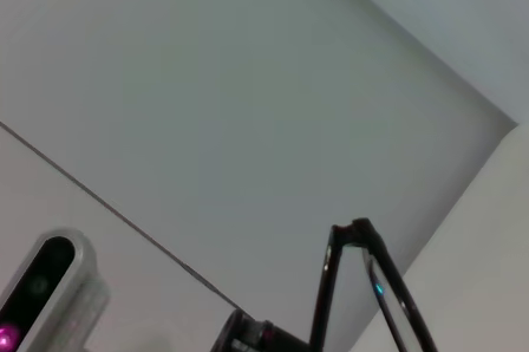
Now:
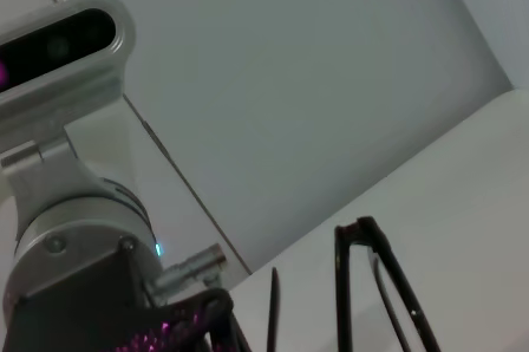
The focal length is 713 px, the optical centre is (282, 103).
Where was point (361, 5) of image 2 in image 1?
[350, 95]
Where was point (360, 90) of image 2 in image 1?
[375, 172]
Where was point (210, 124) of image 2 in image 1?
[247, 248]
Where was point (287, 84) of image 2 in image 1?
[305, 188]
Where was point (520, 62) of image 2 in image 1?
[513, 101]
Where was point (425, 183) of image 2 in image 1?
[464, 242]
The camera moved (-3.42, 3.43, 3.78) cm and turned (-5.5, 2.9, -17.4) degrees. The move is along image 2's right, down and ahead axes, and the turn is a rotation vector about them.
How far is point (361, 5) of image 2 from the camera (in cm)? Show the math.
Match in image 1: (350, 95)
Lens distortion: small
Without the rotation = (350, 95) rotated by (5.5, -2.9, 17.4) degrees = (324, 43)
Disparity in y = 43 - 5 = 38 px
Pixels from centre = 43 - 103 = -60 px
Depth = (focal length * move down - pixels from centre * move ahead) / disparity = (713 * 3.43 - (-60) * 3.78) / 38 = (2445.59 - (-226.8)) / 38 = 2672.39 / 38 = 70.3 cm
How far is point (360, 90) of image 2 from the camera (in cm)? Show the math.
Match in image 1: (375, 172)
Lens distortion: small
Without the rotation = (375, 172) rotated by (5.5, -2.9, 17.4) degrees = (324, 123)
Disparity in x = 324 - 360 = -36 px
Pixels from centre = 324 - 282 = 42 px
Depth = (focal length * move right - pixels from centre * move ahead) / disparity = (713 * (-3.42) - 42 * 3.78) / (-36) = (-2438.46 - 158.76) / (-36) = -2597.22 / (-36) = 72.1 cm
